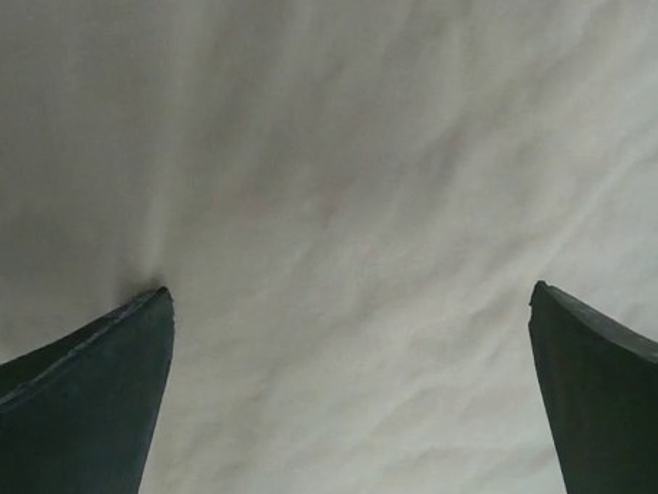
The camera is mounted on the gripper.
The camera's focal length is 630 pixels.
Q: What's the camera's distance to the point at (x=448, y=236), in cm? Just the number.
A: 17.6
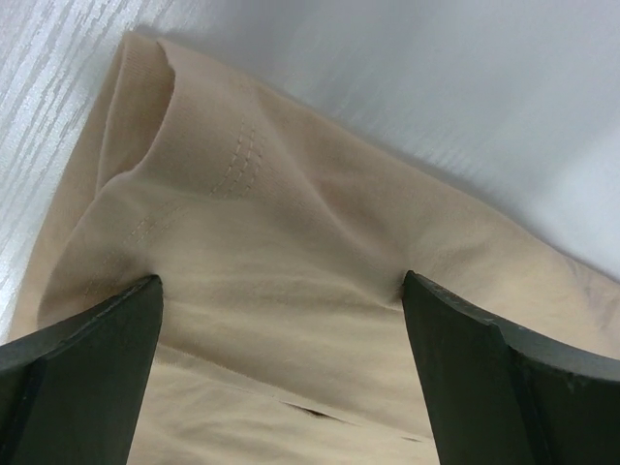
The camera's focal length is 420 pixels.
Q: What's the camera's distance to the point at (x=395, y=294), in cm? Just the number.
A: 15.9
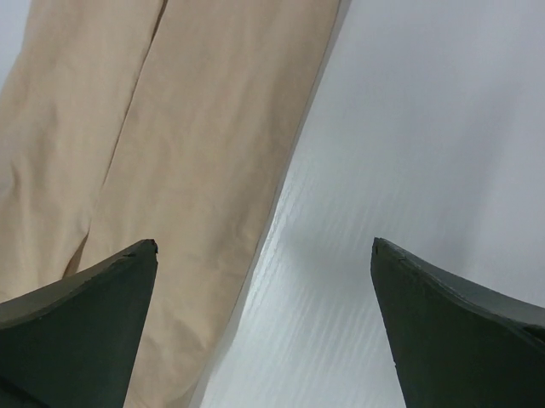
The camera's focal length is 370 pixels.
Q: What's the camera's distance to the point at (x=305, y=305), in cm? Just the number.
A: 21.3
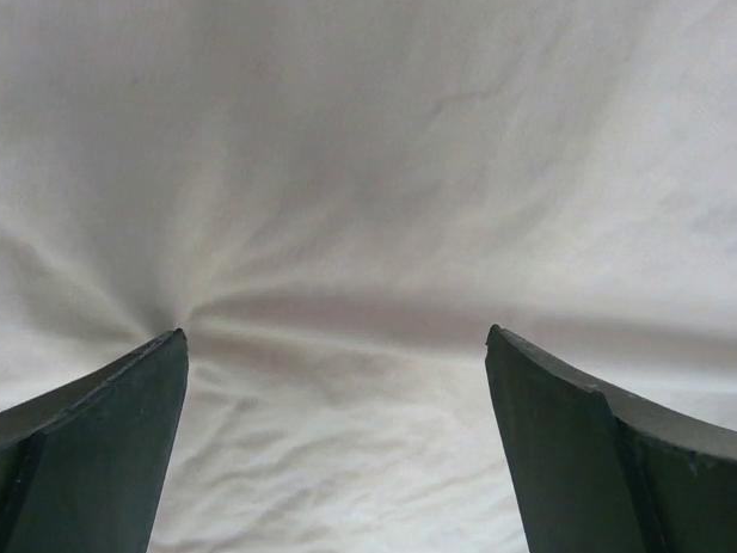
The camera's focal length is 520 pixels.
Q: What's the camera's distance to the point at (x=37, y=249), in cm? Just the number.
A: 12.8
